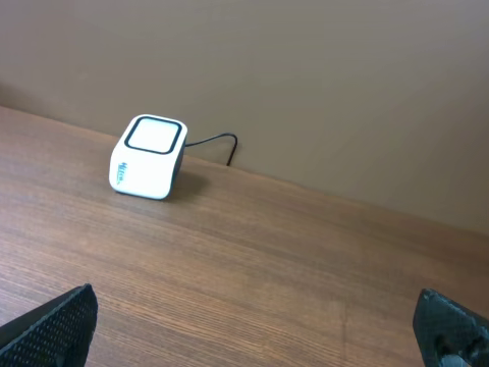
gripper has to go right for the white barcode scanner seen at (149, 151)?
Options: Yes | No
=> No
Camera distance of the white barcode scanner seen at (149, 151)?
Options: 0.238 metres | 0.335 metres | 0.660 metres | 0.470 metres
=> 0.470 metres
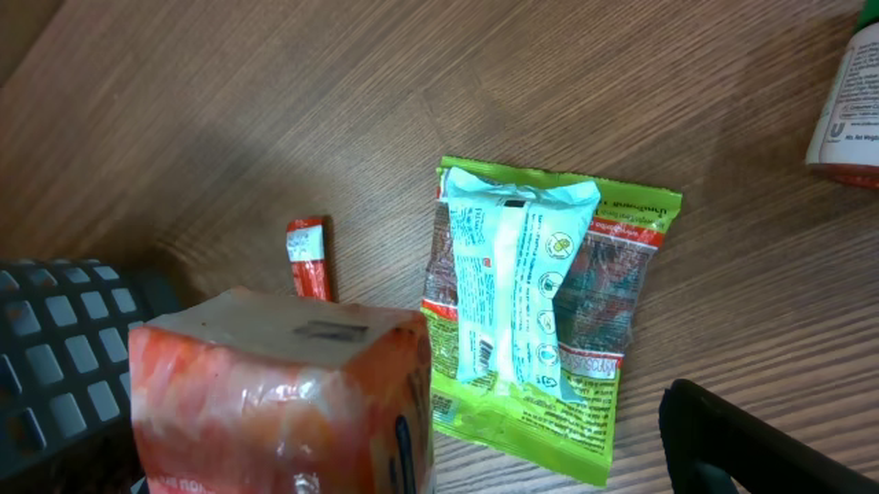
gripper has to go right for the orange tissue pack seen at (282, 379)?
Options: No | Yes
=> No
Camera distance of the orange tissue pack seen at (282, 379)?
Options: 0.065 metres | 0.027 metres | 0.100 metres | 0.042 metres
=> 0.065 metres
